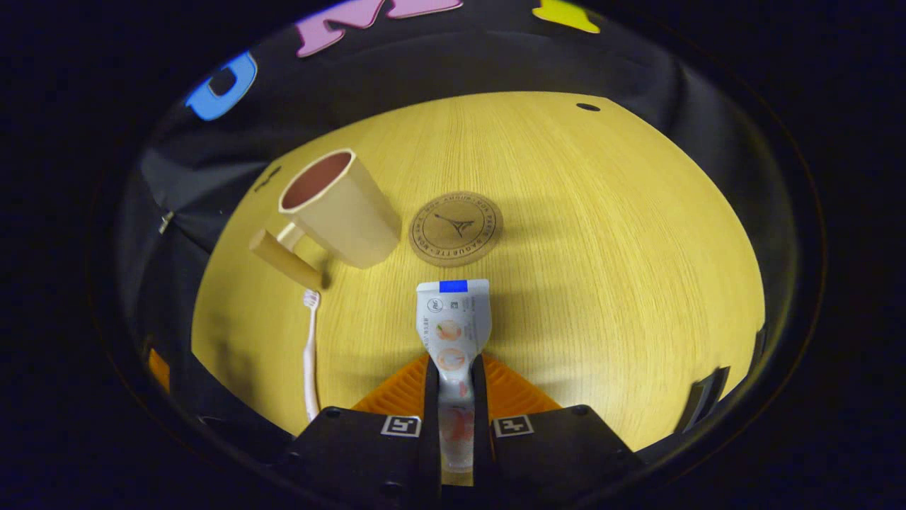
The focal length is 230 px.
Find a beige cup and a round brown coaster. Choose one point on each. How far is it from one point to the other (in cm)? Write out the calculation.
Beige cup: at (335, 207), depth ≈ 15.5 cm
Round brown coaster: at (457, 222), depth ≈ 22.6 cm
Gap across the image ≈ 9.6 cm
Depth gap = 22.6 - 15.5 = 7.1 cm
Distance = sqrt(gap across the image^2 + depth gap^2) = sqrt(9.6^2 + 7.1^2) = 11.9 cm
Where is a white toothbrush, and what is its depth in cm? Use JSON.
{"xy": [313, 298], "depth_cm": 21.8}
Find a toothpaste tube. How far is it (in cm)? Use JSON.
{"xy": [444, 305], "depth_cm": 12.9}
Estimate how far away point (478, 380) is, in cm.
10.6
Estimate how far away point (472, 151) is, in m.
0.286
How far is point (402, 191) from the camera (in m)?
0.272
